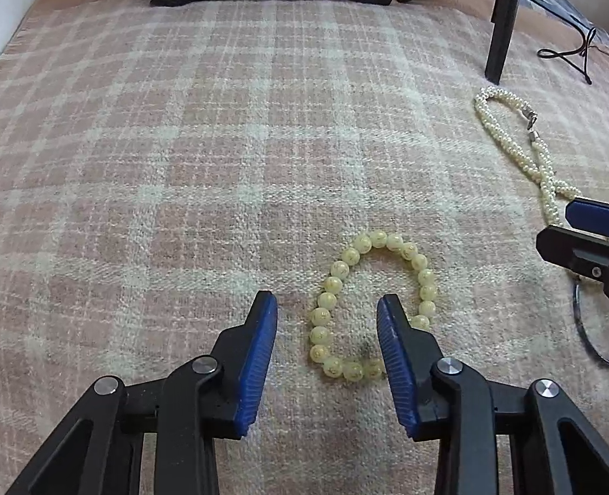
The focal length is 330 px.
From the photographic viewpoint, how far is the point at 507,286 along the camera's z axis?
0.14 m

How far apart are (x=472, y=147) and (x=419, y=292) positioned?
0.10 m

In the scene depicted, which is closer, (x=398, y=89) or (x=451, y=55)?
(x=398, y=89)

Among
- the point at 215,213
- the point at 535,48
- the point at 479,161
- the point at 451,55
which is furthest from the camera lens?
the point at 535,48

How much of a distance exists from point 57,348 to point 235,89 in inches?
6.62

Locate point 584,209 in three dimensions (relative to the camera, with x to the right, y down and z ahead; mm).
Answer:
(158, -17, 140)

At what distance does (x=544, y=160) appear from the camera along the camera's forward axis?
0.17m

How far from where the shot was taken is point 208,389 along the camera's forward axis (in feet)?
0.24

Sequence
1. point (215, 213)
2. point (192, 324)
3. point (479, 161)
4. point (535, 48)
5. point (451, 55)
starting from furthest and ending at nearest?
point (535, 48) > point (451, 55) > point (479, 161) > point (215, 213) > point (192, 324)

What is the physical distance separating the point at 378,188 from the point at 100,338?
146 millimetres

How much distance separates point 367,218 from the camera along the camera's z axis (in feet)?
0.50

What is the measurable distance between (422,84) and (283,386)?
20.1cm

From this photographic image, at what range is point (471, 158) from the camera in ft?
0.57

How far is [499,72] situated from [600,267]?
7.71 inches

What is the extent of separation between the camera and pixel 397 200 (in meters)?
0.16

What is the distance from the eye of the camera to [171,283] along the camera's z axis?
13.2 centimetres

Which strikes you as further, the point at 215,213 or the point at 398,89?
the point at 398,89

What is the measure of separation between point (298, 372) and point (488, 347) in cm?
8.5

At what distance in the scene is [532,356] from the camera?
0.13 meters

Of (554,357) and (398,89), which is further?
(398,89)

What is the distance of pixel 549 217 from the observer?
159 mm

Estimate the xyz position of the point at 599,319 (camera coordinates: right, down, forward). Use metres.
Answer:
(0.172, 0.048, 0.137)

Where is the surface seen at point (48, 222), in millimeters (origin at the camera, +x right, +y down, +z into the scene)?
(-133, -9, 136)
